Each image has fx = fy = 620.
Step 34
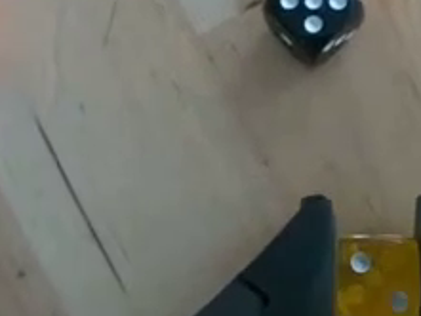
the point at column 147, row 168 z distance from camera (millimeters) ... 120
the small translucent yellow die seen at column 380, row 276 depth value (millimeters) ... 100
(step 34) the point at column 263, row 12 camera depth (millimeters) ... 113
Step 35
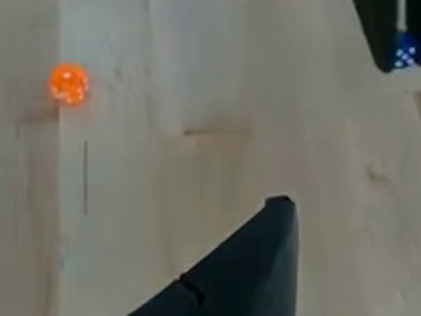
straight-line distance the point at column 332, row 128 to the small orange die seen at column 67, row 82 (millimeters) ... 128
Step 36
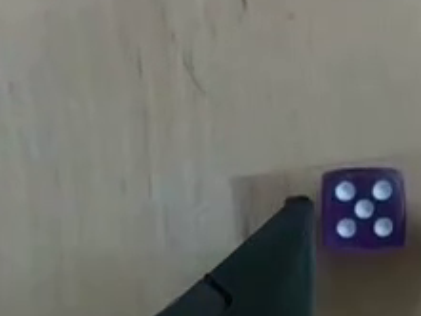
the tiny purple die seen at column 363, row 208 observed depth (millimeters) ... 104
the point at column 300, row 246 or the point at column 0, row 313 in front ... point at column 300, row 246
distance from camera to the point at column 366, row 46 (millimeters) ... 115
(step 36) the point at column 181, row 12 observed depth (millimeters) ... 123
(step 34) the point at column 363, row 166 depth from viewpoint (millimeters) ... 114
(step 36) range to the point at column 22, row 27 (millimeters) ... 129
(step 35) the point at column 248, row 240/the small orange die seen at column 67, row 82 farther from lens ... small orange die seen at column 67, row 82
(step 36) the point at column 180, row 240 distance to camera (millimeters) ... 116
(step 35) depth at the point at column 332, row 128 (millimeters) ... 307
